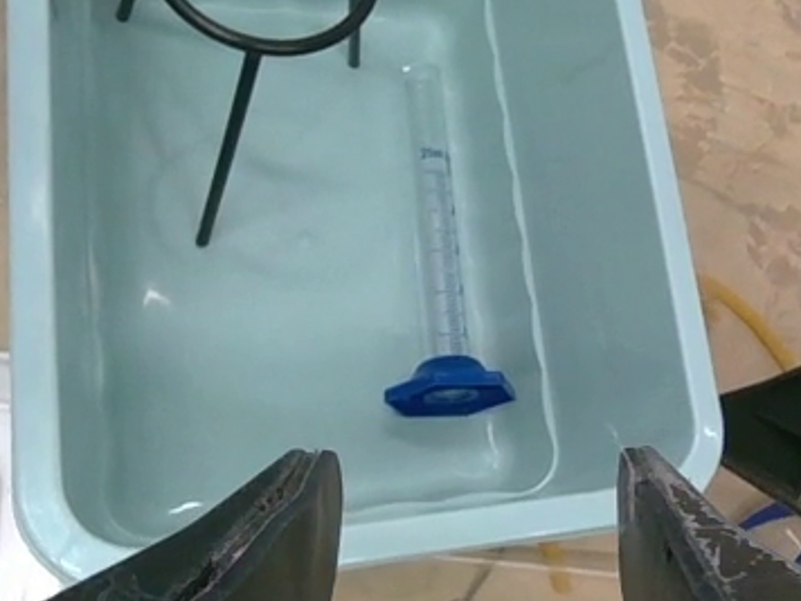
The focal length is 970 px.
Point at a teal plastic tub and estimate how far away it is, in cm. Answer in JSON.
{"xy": [205, 359], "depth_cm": 40.7}
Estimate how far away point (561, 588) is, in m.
0.440
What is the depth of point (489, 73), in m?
0.465
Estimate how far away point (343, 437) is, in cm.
41.9
